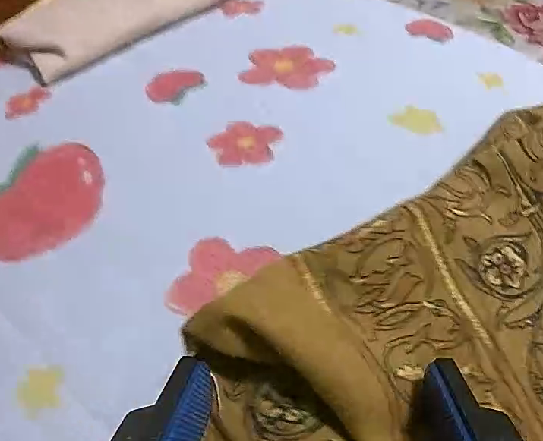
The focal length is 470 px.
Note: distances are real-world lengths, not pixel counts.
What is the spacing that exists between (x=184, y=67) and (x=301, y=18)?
0.09m

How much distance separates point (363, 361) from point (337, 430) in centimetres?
1.9

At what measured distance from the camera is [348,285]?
0.426 ft

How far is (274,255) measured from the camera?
15.7 centimetres

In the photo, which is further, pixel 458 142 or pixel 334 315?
pixel 458 142

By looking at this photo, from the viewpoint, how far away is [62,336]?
0.456ft

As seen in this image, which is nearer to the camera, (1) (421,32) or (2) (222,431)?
(2) (222,431)

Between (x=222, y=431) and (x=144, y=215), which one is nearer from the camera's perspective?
(x=222, y=431)

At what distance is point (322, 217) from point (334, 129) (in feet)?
0.17

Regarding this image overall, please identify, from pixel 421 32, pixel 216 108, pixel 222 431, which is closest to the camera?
pixel 222 431

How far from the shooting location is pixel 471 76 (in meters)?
0.23

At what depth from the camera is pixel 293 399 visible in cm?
11.5

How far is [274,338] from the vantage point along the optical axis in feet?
0.37

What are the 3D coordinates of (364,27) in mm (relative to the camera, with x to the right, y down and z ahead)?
(54, -119, 268)

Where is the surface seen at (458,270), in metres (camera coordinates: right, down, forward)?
(0.056, 0.015, 0.133)

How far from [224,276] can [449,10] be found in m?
0.98

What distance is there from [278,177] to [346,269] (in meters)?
0.06

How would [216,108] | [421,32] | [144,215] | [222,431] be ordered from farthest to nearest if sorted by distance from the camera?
[421,32]
[216,108]
[144,215]
[222,431]

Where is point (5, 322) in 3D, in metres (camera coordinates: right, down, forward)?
(-0.094, 0.034, 0.143)

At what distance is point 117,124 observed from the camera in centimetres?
21.3

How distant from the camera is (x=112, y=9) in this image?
0.26 m

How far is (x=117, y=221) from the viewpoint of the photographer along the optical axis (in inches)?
6.76

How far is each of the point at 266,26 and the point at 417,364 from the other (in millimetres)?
227
